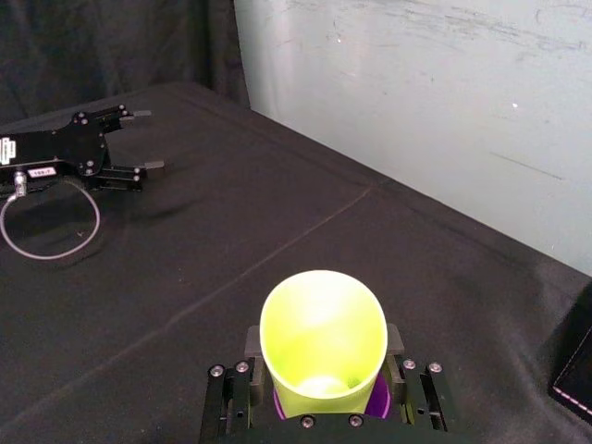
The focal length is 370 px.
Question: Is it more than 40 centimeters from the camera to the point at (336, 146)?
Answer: yep

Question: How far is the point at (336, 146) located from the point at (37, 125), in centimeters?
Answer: 64.7 centimeters

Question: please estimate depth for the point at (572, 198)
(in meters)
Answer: 0.579 meters

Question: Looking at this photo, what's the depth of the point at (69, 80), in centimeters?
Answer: 70.2 centimeters

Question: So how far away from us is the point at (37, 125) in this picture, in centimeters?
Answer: 64.9 centimeters

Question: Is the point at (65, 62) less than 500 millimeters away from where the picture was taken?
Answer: nope

